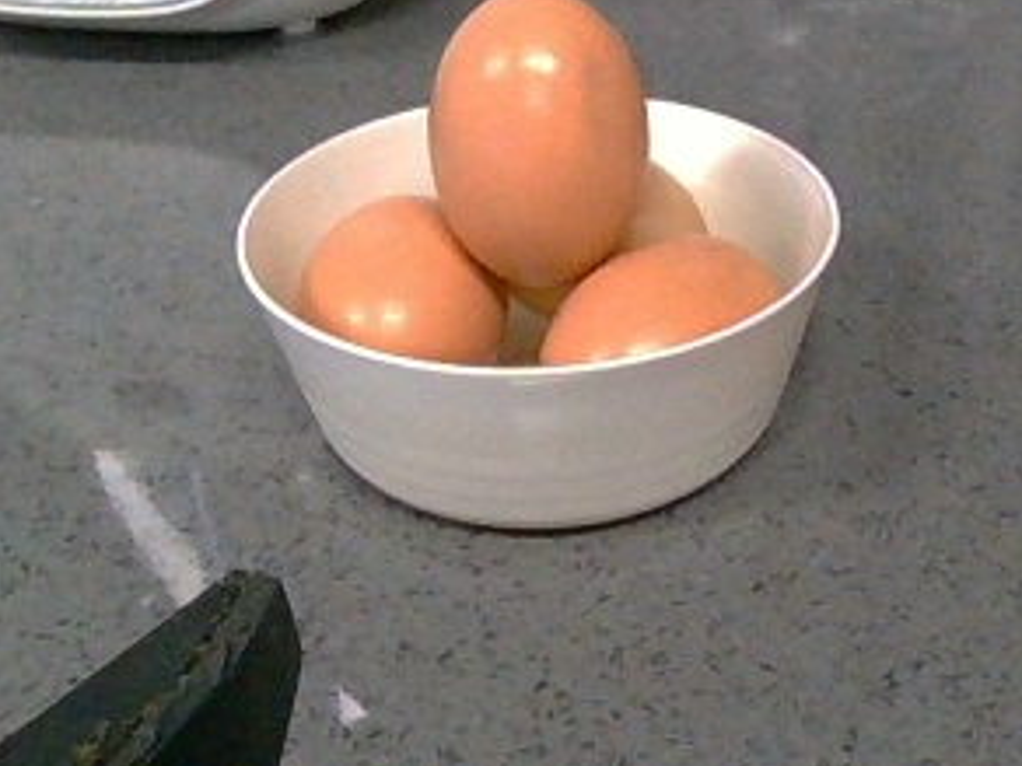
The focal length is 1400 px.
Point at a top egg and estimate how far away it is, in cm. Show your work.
Position in the image: (537, 127)
Opposite edges: (428, 138), (645, 138)
Span in pixels = 645 − 428 = 217 px
Real span ≈ 4.2 cm
Distance from the camera = focal length × real span ÷ span in pixels = 1400 × 4.2 ÷ 217 = 27.1 cm
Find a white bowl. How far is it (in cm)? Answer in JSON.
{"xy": [593, 442], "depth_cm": 24.7}
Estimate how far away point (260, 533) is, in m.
0.267
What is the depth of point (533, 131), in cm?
26.0
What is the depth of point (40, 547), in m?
0.263
